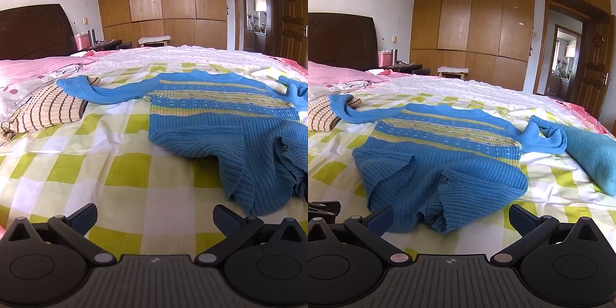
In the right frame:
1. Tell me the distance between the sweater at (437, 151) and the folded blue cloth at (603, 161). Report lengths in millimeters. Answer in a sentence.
The distance from the sweater at (437, 151) to the folded blue cloth at (603, 161) is 337 millimeters.
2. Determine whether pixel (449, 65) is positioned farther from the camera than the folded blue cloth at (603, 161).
yes
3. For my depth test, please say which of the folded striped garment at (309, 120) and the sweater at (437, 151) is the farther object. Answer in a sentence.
Given the folded striped garment at (309, 120) and the sweater at (437, 151), the farther one from the lens is the folded striped garment.
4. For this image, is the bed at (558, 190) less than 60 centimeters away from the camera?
yes
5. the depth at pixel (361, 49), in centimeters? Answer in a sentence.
The depth of pixel (361, 49) is 116.0 centimeters.
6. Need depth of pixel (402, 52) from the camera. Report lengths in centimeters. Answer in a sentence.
From where the picture was taken, pixel (402, 52) is about 206.8 centimeters away.
